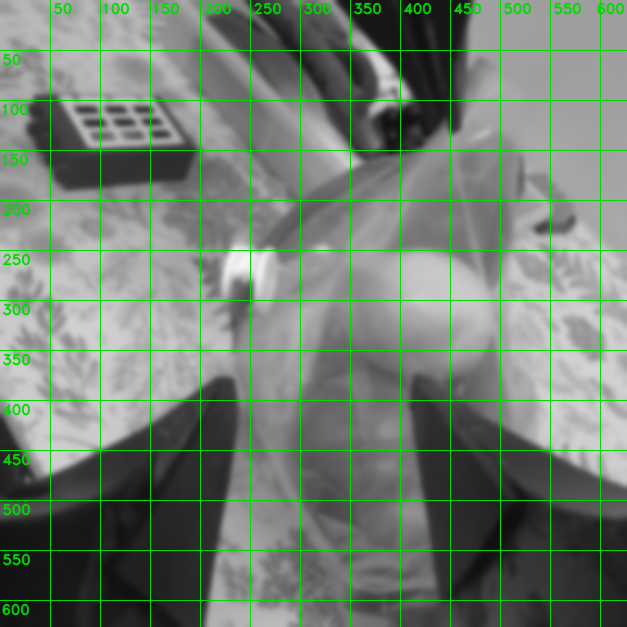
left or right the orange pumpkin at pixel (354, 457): Right.
